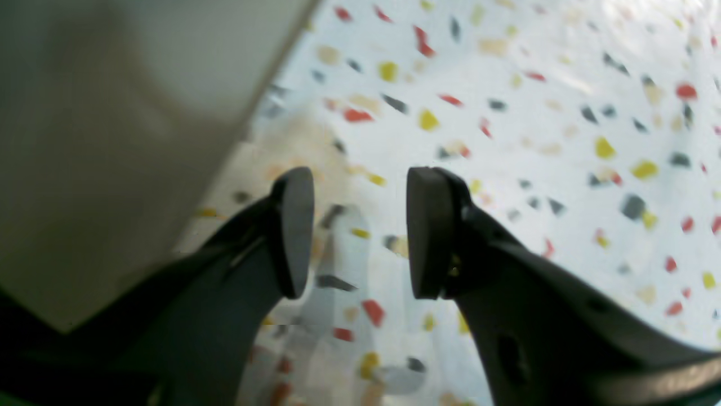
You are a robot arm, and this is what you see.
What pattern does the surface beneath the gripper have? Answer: It has scattered, irregular speckles in several colours.
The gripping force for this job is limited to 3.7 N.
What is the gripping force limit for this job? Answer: 3.7 N
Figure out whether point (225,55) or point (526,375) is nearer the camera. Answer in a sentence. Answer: I'd say point (526,375).
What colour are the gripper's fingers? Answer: The gripper's fingers are black.
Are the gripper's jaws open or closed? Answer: The gripper's jaws are open.
